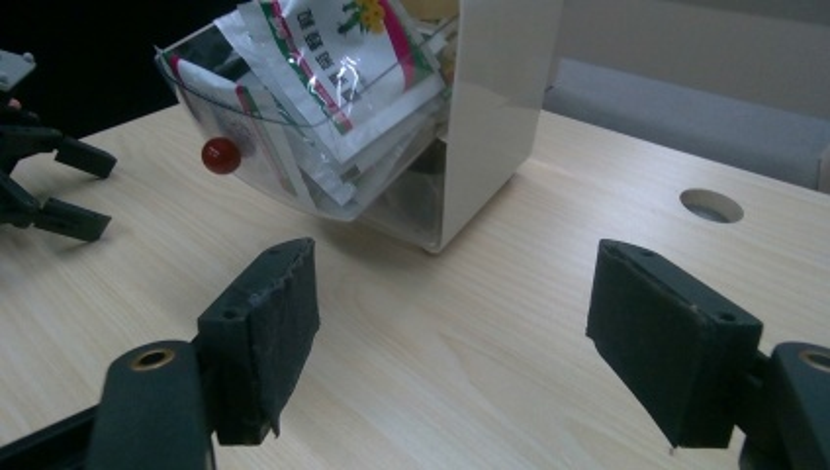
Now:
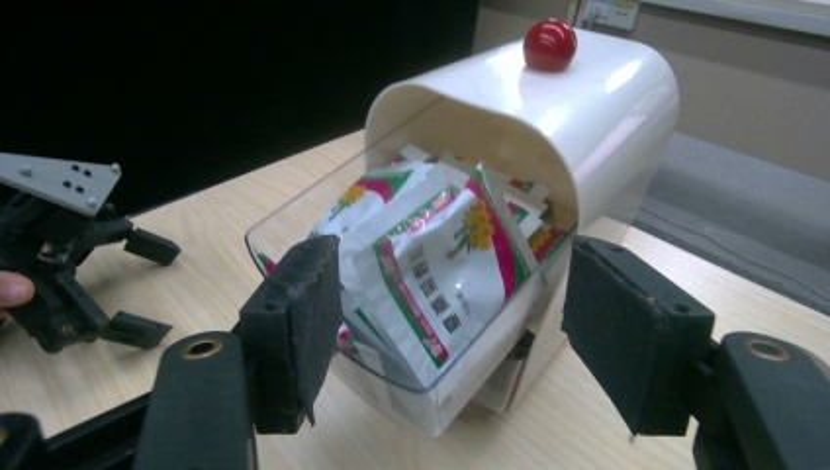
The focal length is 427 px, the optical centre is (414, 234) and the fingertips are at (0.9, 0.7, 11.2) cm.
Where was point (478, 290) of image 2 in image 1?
[375, 71]
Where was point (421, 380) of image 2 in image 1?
[325, 143]
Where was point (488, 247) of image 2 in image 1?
[381, 31]
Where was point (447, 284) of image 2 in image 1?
[343, 61]
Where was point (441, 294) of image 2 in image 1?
[338, 69]
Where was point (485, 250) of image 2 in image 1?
[378, 33]
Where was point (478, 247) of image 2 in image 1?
[371, 30]
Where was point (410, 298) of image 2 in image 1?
[306, 67]
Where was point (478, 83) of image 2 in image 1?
out of view
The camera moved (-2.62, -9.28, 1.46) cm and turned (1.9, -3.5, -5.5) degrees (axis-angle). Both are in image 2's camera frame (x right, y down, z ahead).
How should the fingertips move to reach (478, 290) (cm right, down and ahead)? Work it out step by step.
In image 1: (375, 71)
Lens distortion: small
With the camera's turn undone = (375, 71) rotated by (-1.9, 3.5, 5.5) degrees = (416, 86)
Parallax in y = 86 - 290 = -204 px
Pixels from centre = 86 - 234 = -148 px
Depth = (focal length × move down - pixels from centre × move ahead) / parallax = (427 × (-9.28) - (-148) × 1.46) / (-204) = (-3962.56 - (-216.08)) / (-204) = -3746.48 / (-204) = 18.4 cm
Right of the camera = (x - centre x) × depth / focal length = (478 - 414) × 18.4 / 427 = 2.8 cm
Down from the camera = (y - centre y) × depth / focal length = (290 - 234) × 18.4 / 427 = 2.4 cm
From the fingertips = (right, down, depth) - fingertips = (2.8, 2.4, 18.4) - (0.9, 0.7, 11.2) = (1.9, 1.7, 7.2) cm
Would closing now pinch that exact spot? no
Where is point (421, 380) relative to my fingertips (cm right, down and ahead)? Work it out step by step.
In image 1: (325, 143)
Lens distortion: small
With the camera's turn undone = (325, 143) rotated by (-1.9, 3.5, 5.5) degrees = (361, 152)
Parallax in y = 152 - 380 = -228 px
Pixels from centre = 152 - 234 = -82 px
Depth = (focal length × move down - pixels from centre × move ahead) / parallax = (427 × (-9.28) - (-82) × 1.46) / (-228) = (-3962.56 - (-119.72)) / (-228) = -3842.84 / (-228) = 16.9 cm
Right of the camera = (x - centre x) × depth / focal length = (421 - 414) × 16.9 / 427 = 0.3 cm
Down from the camera = (y - centre y) × depth / focal length = (380 - 234) × 16.9 / 427 = 5.8 cm
From the fingertips = (right, down, depth) - fingertips = (0.3, 5.8, 16.9) - (0.9, 0.7, 11.2) = (-0.6, 5.1, 5.7) cm
Would closing now pinch that exact spot? no
